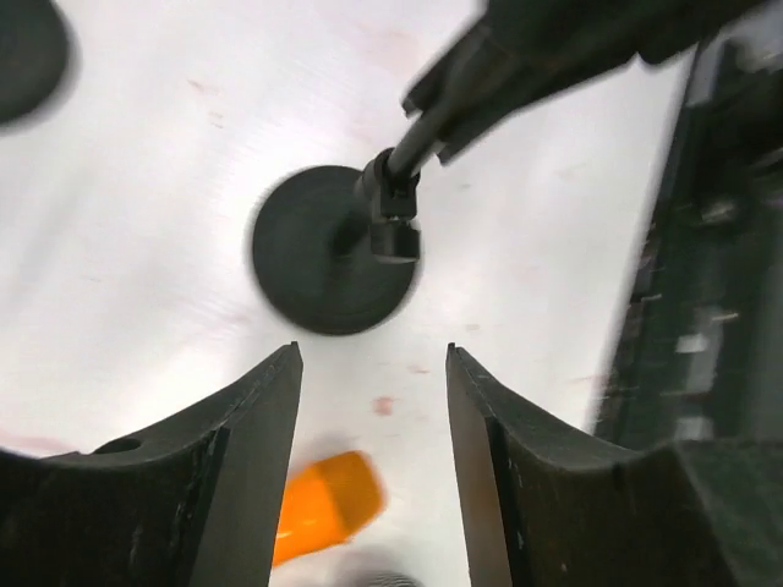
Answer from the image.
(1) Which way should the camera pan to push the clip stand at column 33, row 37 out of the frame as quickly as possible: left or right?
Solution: right
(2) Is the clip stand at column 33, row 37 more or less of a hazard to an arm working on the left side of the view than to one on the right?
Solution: more
